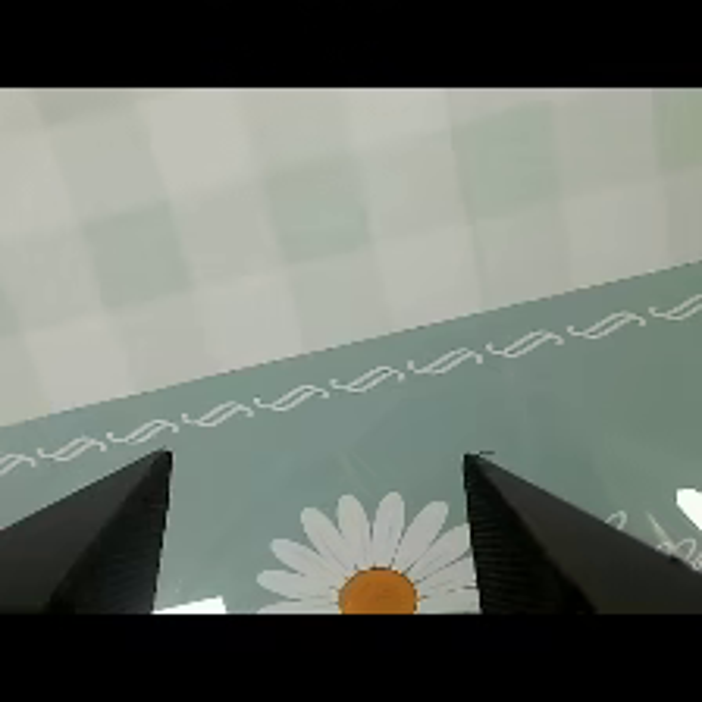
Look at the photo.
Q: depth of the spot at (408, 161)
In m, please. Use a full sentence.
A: The spot at (408, 161) sits 0.305 meters from the camera.
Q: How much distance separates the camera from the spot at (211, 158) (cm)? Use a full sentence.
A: Seen from the camera, the spot at (211, 158) lies at a depth of 30.6 centimeters.
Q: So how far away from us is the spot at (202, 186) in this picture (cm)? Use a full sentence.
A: The camera sees the spot at (202, 186) at a depth of 30.9 centimeters.
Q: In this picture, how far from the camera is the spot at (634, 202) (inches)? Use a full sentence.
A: Relative to the camera, the spot at (634, 202) sits at a depth of 12.2 inches.
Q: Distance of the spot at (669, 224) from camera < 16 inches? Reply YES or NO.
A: YES
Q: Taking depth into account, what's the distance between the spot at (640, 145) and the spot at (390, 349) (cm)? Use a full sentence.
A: The segment joining the spot at (640, 145) and the spot at (390, 349) has a length of 13.1 centimeters.
